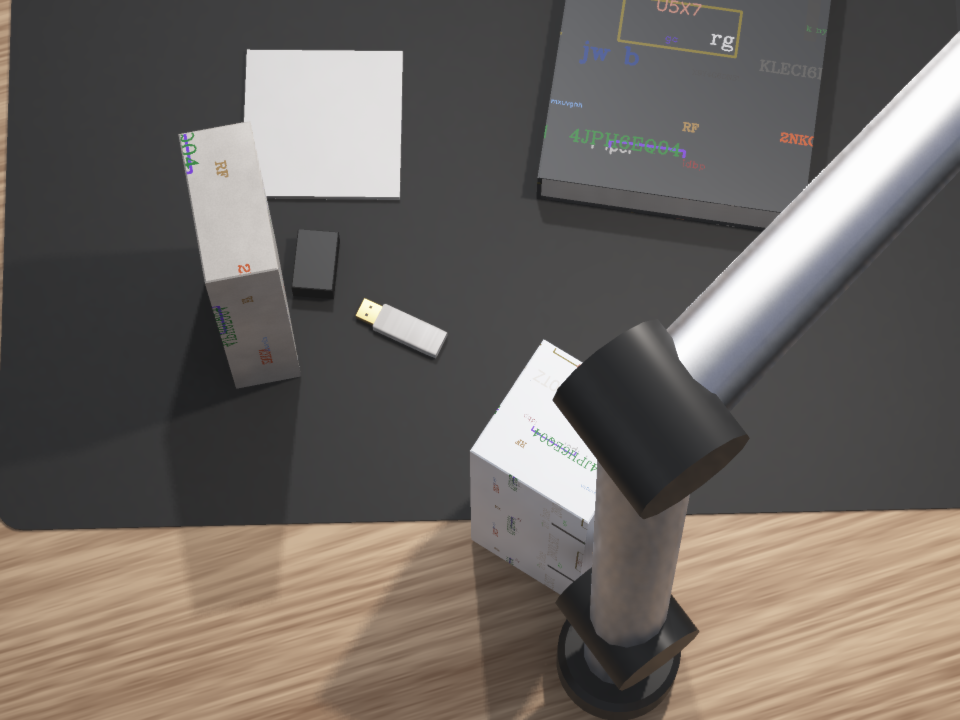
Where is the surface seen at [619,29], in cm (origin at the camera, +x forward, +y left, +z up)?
(161.9, -8.3, 19.6)

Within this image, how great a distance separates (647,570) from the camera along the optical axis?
48.07 inches

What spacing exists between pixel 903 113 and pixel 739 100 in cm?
51.8

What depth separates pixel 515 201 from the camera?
1623 millimetres

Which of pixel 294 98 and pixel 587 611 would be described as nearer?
pixel 587 611

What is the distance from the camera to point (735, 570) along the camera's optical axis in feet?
5.112

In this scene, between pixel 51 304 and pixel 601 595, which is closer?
pixel 601 595

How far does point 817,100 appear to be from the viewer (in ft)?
5.265

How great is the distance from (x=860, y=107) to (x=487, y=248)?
9.50 inches

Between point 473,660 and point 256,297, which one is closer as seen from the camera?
point 256,297

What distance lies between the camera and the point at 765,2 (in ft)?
5.327

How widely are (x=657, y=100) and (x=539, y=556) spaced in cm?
29.0

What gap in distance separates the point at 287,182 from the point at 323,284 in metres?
0.073

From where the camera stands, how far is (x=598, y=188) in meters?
1.598

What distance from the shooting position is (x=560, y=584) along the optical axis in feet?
5.012

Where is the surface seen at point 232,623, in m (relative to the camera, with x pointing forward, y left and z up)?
(1.549, 0.140, -0.149)

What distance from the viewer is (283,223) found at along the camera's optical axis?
1619mm
